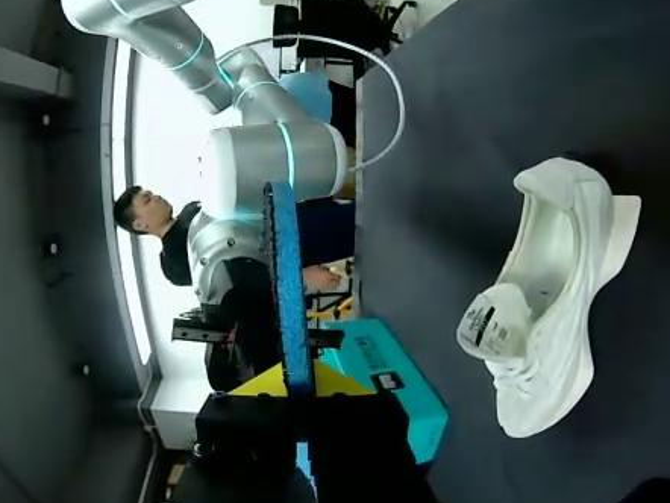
Prompt: Which object, the surface at (132, 59) or the shoe seen at (549, 293), has more distance to the camera?
Response: the surface at (132, 59)

Prompt: Please compute the straight-line distance between the shoe seen at (549, 293) and the surface at (190, 120).
Response: 3.20 metres

Prompt: camera to the surface at (167, 462) distance pls
Response: 2.96 metres

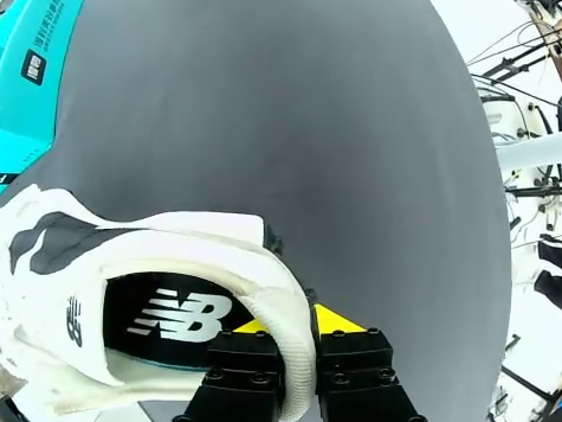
Prompt: Which object, the shoe seen at (161, 264) or the surface at (484, 235), has more distance to the camera?
Response: the surface at (484, 235)

Prompt: Please compute the straight-line distance between the surface at (502, 160) and the surface at (199, 27).
Response: 0.93 metres

Prompt: camera to the surface at (212, 56) distance pls
Response: 0.27 metres

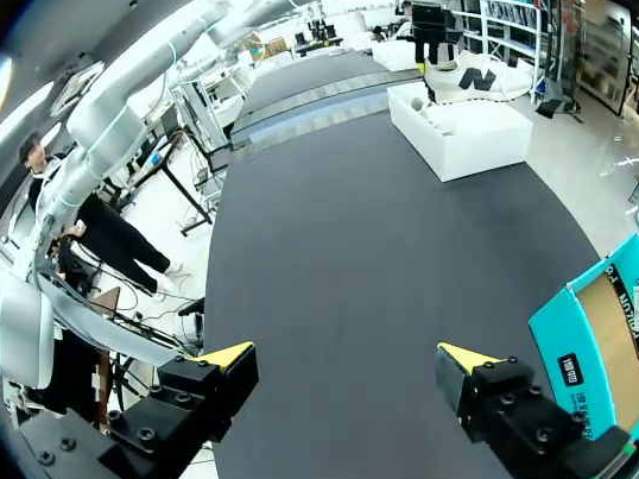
Prompt: Which object, the surface at (426, 162) or the sneaker seen at (472, 80), has more distance to the camera?
Response: the surface at (426, 162)

Prompt: Please compute the straight-line distance between the surface at (403, 308) and the sneaker seen at (472, 80).
Response: 0.54 metres

Prompt: camera to the surface at (316, 44) distance pls
Response: 2.75 metres

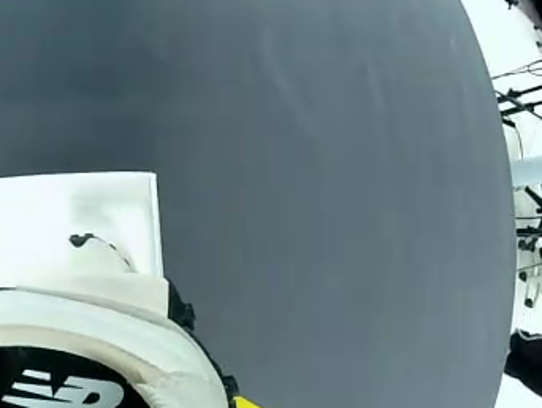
Prompt: Which object, the surface at (157, 380) or the surface at (263, 208), has more distance to the camera?
Response: the surface at (263, 208)

Prompt: Please compute the straight-line distance between the surface at (38, 342) and the surface at (157, 380).
Response: 0.03 metres

Prompt: camera to the surface at (38, 342) distance pls
Response: 0.07 metres

